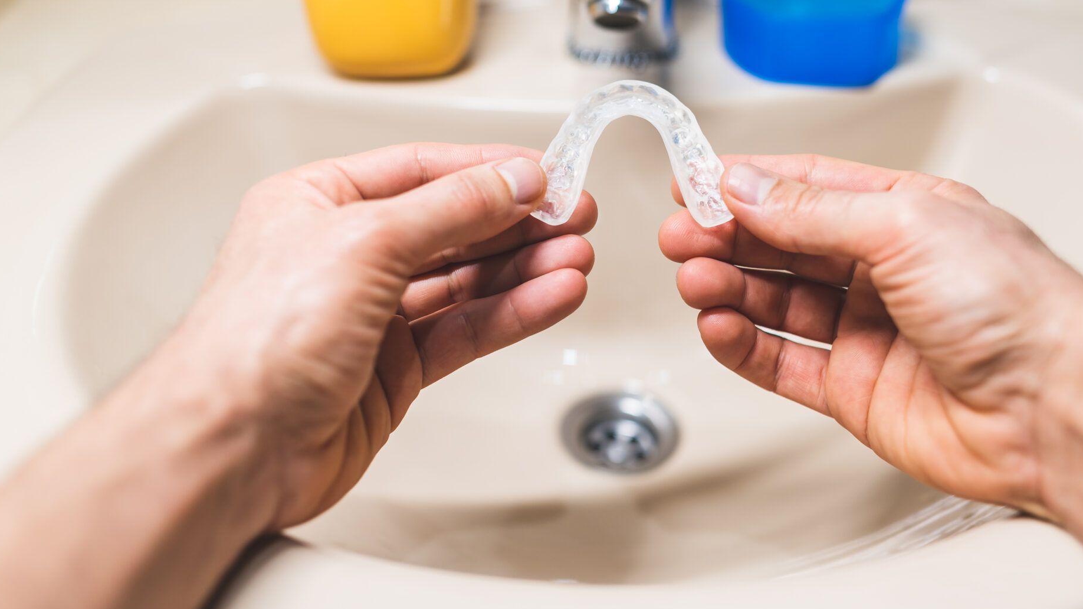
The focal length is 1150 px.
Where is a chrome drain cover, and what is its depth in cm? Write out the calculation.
Pixel: (620, 432)
Edge pixels: (560, 429), (679, 435)
Apparent size = sqrt((679 - 560)^2 + (435 - 429)^2) = 119 px
True size: about 5.9 cm
Distance = focal length * true size / apparent size = 1150 * 5.9 / 119 = 57.0 cm
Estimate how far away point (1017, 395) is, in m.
0.372
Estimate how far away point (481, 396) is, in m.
0.570
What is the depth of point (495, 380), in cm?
57.7
